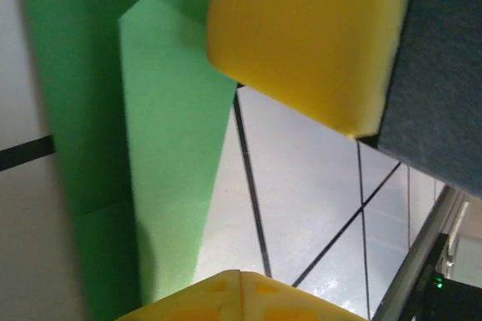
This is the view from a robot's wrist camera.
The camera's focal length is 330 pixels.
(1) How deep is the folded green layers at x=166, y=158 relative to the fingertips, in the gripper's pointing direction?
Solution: Around 1.6 centimetres.
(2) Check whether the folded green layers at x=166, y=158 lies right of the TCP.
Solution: No.
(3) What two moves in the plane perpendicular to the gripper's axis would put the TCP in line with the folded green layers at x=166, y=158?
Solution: Left: 2.0 centimetres / up: 3.3 centimetres.
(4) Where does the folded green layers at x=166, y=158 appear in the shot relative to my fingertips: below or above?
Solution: Above.
